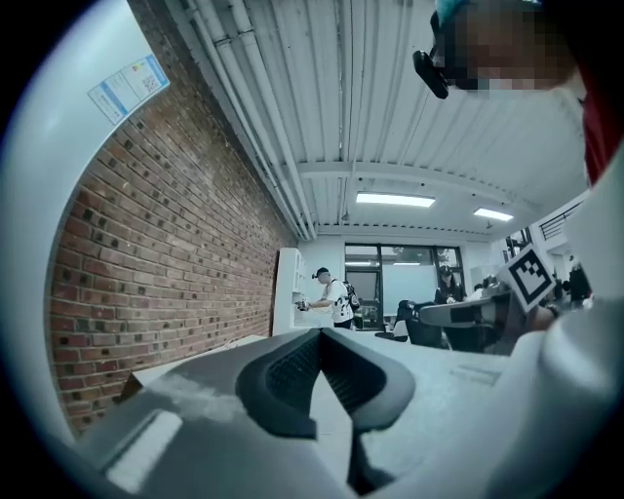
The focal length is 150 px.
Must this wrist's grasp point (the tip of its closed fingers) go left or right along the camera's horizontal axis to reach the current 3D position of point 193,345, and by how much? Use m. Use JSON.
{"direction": "left", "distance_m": 0.800}

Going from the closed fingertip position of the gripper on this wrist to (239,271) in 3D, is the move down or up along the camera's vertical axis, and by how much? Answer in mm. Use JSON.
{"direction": "down", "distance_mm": 118}

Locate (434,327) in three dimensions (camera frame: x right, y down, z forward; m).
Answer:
(0.982, 0.621, 0.945)

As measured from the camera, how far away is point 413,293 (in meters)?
3.160

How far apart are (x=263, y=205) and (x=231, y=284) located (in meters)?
1.044

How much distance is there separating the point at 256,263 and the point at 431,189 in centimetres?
284.1

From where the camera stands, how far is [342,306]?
2.130 m

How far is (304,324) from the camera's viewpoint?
2132mm

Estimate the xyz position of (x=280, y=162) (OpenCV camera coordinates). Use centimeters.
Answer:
(-46.9, -121.0, 174.2)

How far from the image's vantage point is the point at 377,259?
3520 millimetres

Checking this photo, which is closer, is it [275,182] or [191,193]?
[191,193]

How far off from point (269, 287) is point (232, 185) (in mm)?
1368

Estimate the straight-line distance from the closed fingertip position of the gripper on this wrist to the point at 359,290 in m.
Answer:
3.552

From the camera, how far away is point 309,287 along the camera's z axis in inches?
125.60

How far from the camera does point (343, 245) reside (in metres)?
3.434

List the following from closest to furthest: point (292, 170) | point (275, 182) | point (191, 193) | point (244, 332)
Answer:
1. point (191, 193)
2. point (244, 332)
3. point (292, 170)
4. point (275, 182)

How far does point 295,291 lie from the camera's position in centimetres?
215.7

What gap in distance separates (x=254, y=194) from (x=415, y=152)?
2.028 metres

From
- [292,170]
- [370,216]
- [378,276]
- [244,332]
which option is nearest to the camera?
[244,332]

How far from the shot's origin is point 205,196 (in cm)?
83.8

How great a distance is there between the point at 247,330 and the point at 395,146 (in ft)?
8.792

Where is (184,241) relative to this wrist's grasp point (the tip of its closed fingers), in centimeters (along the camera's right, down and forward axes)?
(-79.0, -12.5, 59.7)

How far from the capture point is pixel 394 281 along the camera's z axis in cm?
331.6

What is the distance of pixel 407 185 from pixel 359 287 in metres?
2.419

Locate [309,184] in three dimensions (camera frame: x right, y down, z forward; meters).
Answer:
(-0.098, -1.098, 2.221)

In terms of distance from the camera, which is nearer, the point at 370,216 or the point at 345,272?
the point at 370,216

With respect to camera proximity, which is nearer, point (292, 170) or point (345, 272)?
point (292, 170)
